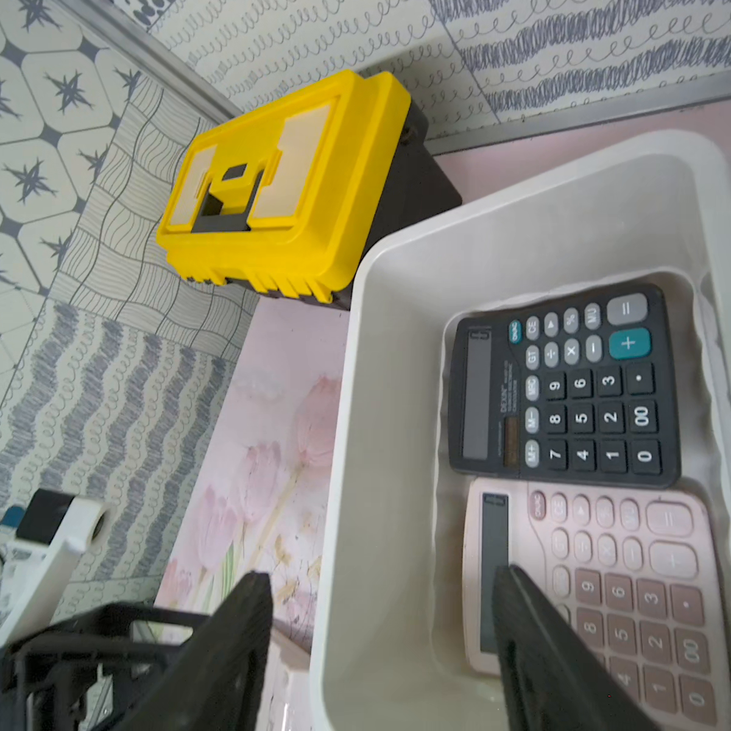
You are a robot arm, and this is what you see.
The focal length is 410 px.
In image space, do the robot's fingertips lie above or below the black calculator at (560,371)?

Below

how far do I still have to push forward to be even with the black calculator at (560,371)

7.3 inches

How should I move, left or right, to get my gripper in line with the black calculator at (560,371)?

Right

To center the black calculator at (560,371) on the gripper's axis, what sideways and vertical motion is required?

Right by 4.9 inches, down by 1.8 inches

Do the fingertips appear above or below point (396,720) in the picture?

Above

